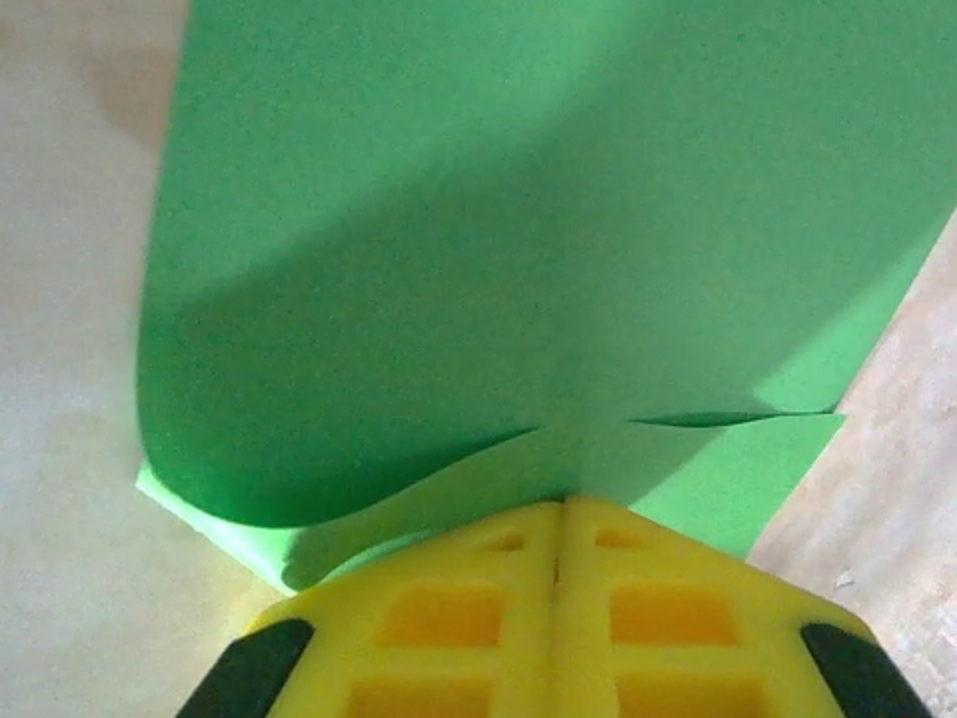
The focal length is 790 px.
The TCP reaches the green sheet at pixel (598, 89) after a tool-frame translation of 0.3 cm right, 5.6 cm up and 0.6 cm back.
Taken left-right from the claw, the green paper at pixel (754, 459) is located 2.9 cm right.
To be level with the green paper at pixel (754, 459), the gripper must still advance 2.0 cm.
